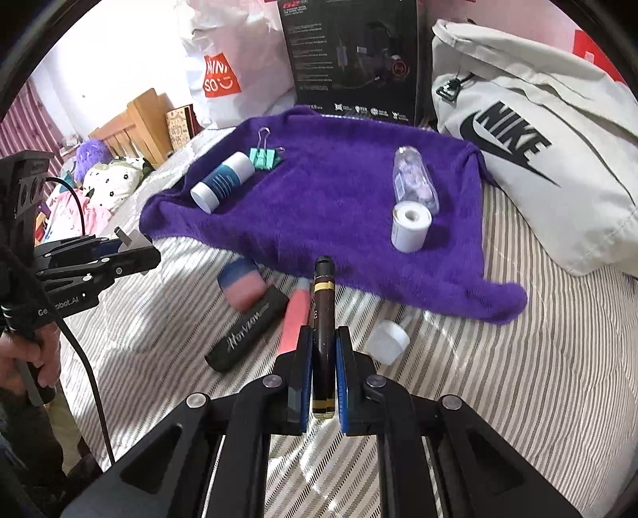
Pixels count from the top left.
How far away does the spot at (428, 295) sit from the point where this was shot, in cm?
14.5 cm

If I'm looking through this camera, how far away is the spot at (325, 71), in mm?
293 mm

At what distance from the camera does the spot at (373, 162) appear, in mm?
262 mm

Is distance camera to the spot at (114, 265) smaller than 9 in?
yep

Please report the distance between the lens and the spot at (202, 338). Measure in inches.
7.1 in

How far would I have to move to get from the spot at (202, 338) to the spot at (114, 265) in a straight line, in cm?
9.4 cm

